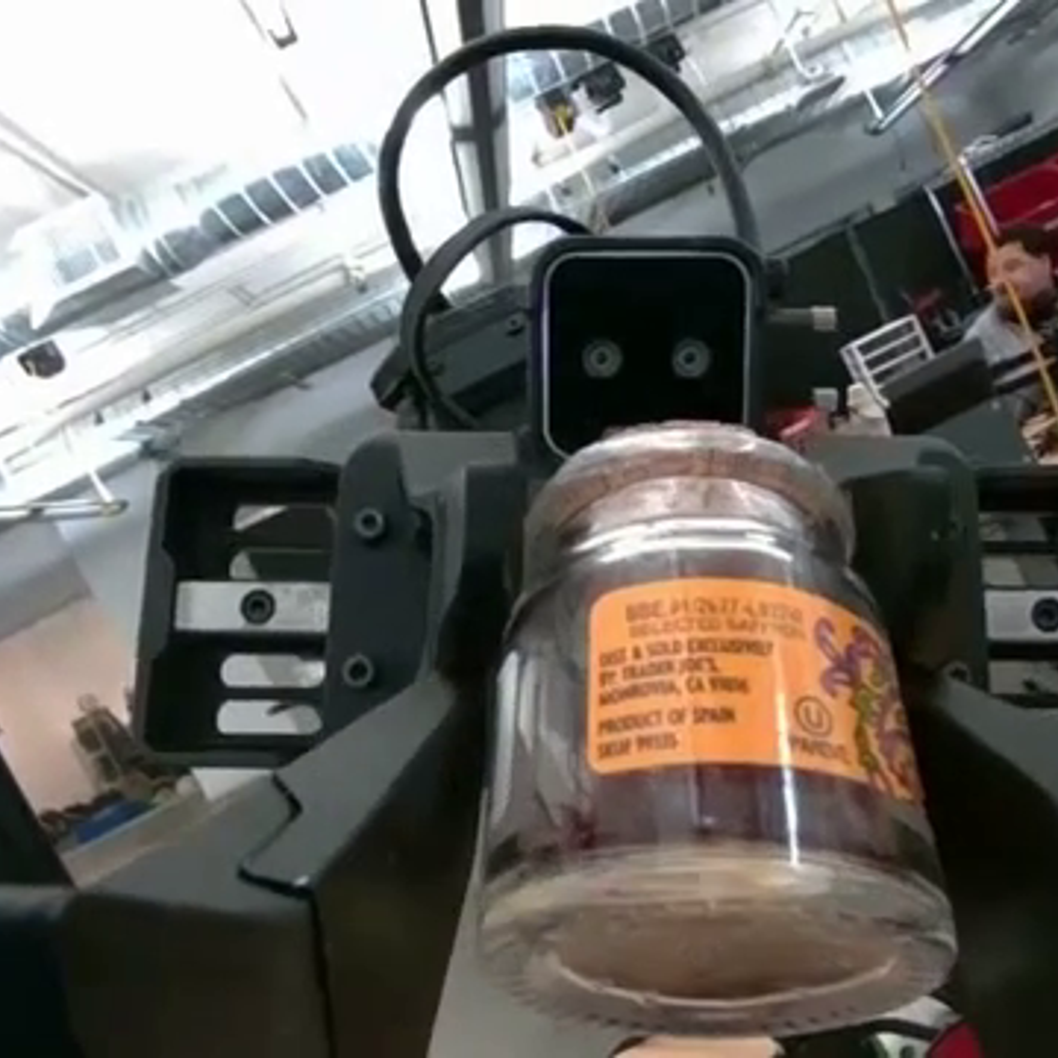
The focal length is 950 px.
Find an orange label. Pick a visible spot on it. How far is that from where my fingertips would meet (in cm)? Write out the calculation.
Where the fingertips would meet: pixel (676, 696), depth ≈ 10.9 cm
Orange label: pixel (739, 674), depth ≈ 7.7 cm
Forward = object depth − fingertip depth = 7.7 − 10.9 = -3.2 cm
Right of the fingertips ≈ 0.2 cm
Down from the fingertips ≈ -0.7 cm
Distance = √(forward² + right² + down²) = √((-3.2)² + 0.2² + (-0.7)²) = 3.3 cm
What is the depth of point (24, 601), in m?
4.845
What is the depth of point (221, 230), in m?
3.714
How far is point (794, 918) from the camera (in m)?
0.069
